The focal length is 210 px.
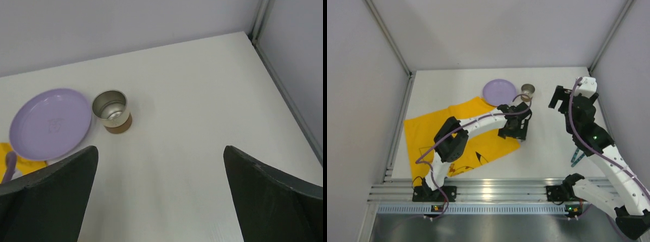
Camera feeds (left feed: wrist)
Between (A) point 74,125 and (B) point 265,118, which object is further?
(A) point 74,125

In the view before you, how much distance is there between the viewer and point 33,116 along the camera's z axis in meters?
0.553

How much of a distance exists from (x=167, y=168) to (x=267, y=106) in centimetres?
28.0

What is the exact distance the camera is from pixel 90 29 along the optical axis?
551 millimetres

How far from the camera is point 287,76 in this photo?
0.529 m

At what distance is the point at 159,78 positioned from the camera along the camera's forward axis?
1.892 feet

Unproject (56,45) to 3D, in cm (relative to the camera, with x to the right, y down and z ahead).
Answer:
(-28.5, -20.4, 57.5)

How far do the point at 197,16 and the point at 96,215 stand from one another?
0.545 m

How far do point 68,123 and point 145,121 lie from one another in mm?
196

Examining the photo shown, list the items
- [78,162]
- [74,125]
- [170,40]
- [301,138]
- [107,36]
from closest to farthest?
[78,162] < [301,138] < [74,125] < [107,36] < [170,40]

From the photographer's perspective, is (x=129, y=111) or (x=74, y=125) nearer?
(x=129, y=111)

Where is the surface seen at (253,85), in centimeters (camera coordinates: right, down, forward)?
(23.6, -9.2, 53.9)

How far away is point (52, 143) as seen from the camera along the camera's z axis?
0.509 meters

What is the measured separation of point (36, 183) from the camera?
0.081 metres

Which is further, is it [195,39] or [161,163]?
[195,39]

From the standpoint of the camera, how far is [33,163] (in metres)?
0.486

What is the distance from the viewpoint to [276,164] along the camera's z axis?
436 mm

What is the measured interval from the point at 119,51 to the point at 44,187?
0.598 meters

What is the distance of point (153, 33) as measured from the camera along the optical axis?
1.955ft

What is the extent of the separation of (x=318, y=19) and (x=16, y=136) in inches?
28.28

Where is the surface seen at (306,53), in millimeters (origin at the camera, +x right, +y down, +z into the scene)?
(316, -147, 450)

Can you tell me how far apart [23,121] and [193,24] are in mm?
525

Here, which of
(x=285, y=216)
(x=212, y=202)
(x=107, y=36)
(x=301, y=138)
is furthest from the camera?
(x=107, y=36)
